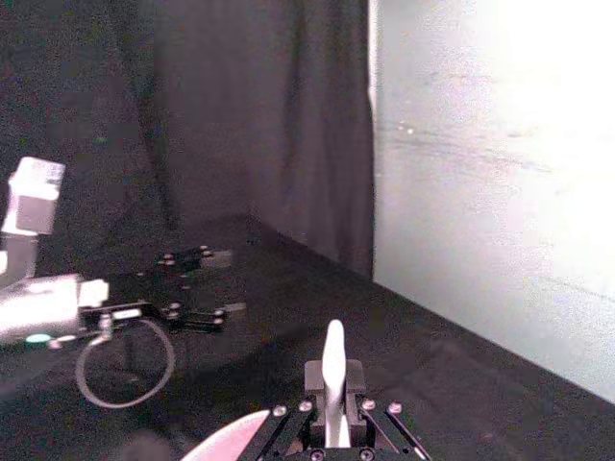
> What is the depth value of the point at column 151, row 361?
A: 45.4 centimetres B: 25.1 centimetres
A
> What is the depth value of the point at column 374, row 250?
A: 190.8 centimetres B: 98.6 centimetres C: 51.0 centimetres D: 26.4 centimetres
B
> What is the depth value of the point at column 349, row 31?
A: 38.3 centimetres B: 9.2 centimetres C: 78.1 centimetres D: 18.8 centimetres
C
